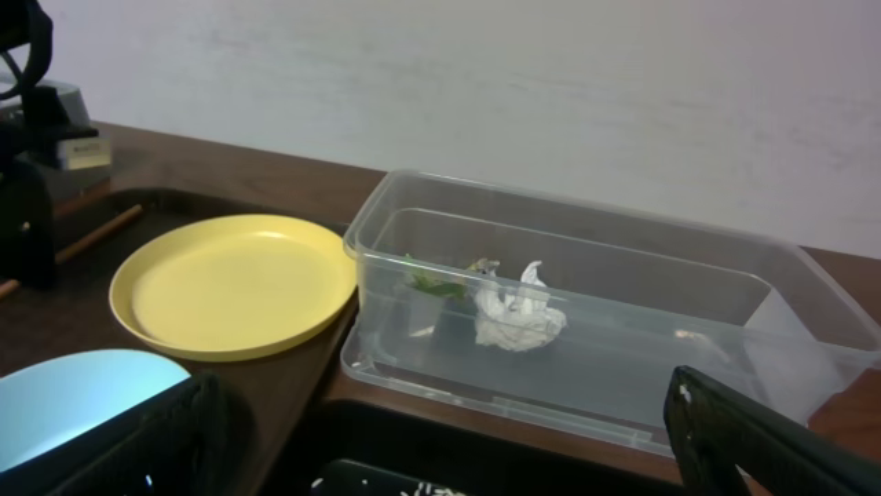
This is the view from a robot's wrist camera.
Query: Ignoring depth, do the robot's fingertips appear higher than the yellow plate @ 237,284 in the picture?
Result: no
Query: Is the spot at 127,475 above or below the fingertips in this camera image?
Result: below
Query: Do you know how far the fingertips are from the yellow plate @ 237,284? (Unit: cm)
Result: 32.4
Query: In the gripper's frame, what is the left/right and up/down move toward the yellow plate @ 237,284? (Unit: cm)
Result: left: 16.8, then down: 11.3
